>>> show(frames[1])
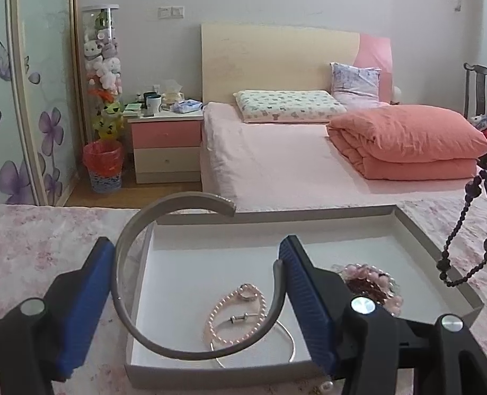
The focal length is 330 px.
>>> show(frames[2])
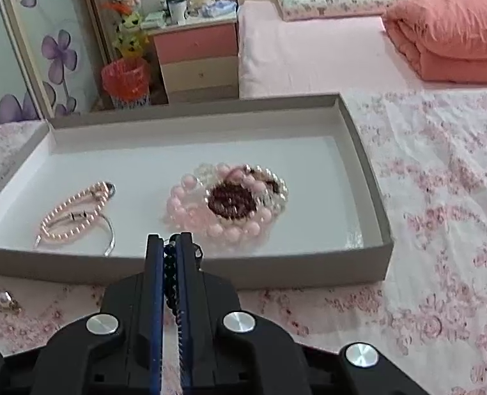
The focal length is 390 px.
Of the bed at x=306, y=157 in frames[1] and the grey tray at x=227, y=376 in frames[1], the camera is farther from the bed.
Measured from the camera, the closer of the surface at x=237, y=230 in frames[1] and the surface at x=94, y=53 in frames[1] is the surface at x=237, y=230 in frames[1].
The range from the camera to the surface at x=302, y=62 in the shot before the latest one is 7 ft.
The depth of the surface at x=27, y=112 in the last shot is 5 ft.
